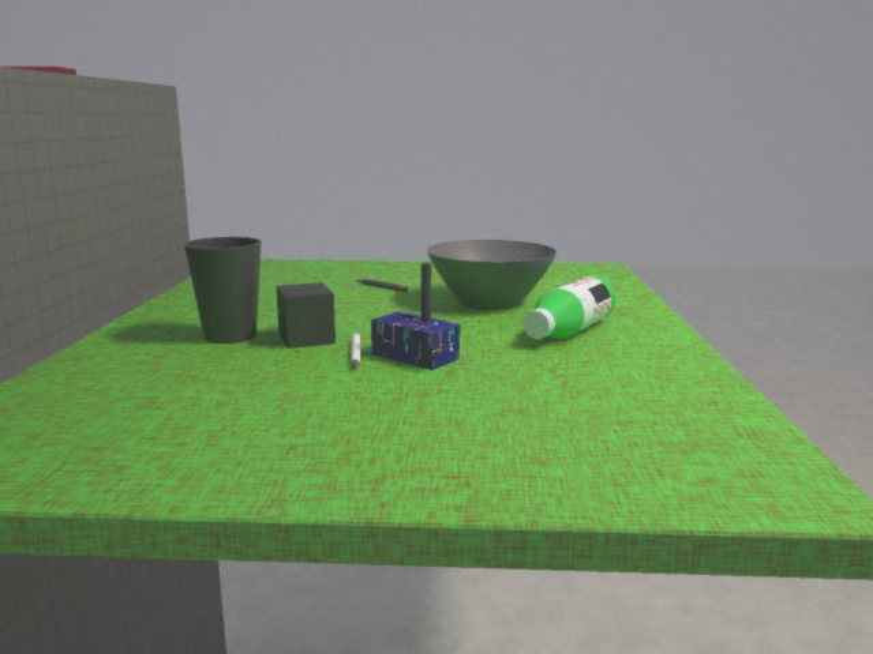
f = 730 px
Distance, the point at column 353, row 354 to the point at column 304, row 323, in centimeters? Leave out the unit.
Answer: 8
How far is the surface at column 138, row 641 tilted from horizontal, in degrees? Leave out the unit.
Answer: 90
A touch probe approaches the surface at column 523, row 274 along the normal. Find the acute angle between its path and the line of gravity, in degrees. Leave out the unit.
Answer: 60
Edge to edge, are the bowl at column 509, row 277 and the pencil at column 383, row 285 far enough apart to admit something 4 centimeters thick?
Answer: yes
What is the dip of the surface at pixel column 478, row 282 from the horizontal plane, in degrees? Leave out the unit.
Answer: 57
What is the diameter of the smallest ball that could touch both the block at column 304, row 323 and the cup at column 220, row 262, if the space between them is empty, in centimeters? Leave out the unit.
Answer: 2
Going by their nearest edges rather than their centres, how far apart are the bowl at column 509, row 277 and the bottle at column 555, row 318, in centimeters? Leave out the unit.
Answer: 5
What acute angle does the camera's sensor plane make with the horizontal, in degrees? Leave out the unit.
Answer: 74
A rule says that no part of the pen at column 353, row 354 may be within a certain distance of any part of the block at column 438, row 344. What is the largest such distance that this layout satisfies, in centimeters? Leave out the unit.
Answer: 1
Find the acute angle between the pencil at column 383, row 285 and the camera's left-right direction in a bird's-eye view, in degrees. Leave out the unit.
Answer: 37
